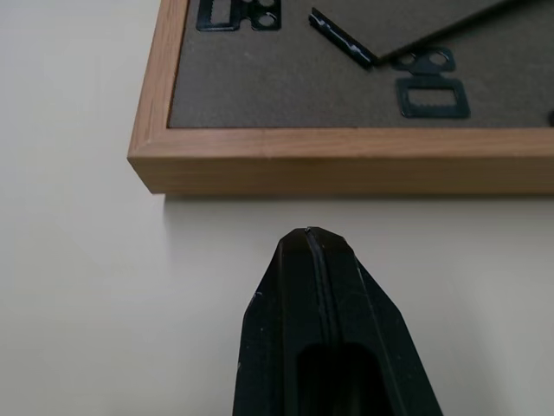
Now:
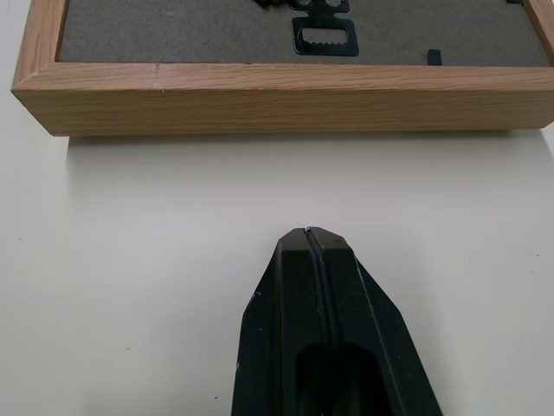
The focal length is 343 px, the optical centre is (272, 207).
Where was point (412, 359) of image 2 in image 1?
on the gripper
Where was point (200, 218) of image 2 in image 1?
hidden
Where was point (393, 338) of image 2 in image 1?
on the gripper
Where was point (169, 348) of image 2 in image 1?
out of view
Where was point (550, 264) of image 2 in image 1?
out of view
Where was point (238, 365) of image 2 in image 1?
on the gripper
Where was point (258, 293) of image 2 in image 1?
on the gripper
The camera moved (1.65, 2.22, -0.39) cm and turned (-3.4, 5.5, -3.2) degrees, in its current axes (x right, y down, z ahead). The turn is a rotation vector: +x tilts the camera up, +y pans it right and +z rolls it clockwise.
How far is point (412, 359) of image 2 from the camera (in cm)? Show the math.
In image 1: it moves with the camera, so can't triangulate
Estimated depth ~ 5.7 cm
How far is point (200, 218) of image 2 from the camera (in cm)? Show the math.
In image 1: hidden, so can't triangulate
Estimated depth ~ 11.0 cm
